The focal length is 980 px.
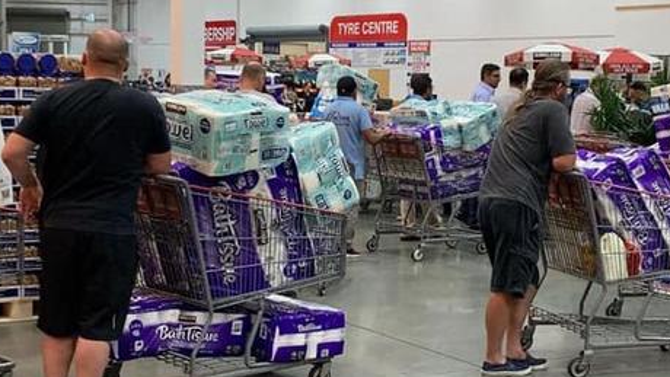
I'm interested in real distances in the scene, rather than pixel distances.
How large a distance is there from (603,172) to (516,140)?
62 cm

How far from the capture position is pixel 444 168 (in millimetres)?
8412

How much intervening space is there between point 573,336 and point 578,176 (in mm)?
1451

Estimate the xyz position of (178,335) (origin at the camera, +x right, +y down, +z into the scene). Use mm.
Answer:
(-683, 641, 4288)

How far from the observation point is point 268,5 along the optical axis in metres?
24.8

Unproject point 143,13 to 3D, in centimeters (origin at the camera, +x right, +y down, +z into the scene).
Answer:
(-567, -517, 2895)

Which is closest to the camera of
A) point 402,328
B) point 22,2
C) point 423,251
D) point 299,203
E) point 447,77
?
point 299,203

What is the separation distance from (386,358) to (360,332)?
571 millimetres

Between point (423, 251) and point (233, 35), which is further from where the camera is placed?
point (233, 35)

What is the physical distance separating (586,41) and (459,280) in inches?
419

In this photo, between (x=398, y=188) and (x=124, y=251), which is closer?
(x=124, y=251)

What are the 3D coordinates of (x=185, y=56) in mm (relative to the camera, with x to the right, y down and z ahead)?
(-1378, -1223, 9037)

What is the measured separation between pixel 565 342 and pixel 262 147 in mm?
2440

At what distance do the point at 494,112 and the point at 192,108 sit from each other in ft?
15.7

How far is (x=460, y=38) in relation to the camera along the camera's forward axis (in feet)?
64.4

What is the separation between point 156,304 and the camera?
14.1 ft

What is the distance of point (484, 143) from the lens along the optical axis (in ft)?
27.7

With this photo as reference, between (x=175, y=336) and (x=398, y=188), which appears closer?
(x=175, y=336)

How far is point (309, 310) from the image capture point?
466 centimetres

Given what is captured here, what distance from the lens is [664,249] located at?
17.0 feet

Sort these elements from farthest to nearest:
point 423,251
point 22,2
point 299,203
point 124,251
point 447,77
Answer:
1. point 22,2
2. point 447,77
3. point 423,251
4. point 299,203
5. point 124,251

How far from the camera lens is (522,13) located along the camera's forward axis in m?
18.3

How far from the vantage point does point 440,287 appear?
7.25 m
